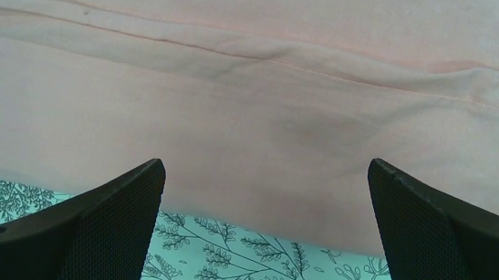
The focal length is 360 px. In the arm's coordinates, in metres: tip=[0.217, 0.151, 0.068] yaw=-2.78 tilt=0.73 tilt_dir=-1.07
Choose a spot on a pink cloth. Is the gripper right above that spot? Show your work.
Pink cloth: at (263, 45)
Going straight down, the gripper lands at: (278, 140)
Gap right in the picture ≈ -0.008 m
Gap up in the picture ≈ 0.052 m
Picture right, in the arm's axes = (cos(yaw), sin(yaw)) = (cos(-2.78), sin(-2.78)) = (-0.935, -0.354)
Picture up, in the arm's axes = (-sin(yaw), cos(yaw)) = (0.354, -0.935)
Move = gap right · picture right + gap up · picture up = -0.008 · (-0.935, -0.354) + 0.052 · (0.354, -0.935) = (0.026, -0.046) m
Goal = tip + move = (0.217, 0.151) + (0.026, -0.046) = (0.243, 0.105) m
Distance to move = √(0.026² + (-0.046)²) = 0.053 m
Lined up (within 0.02 m)? 0.053 ≥ 0.02, so no
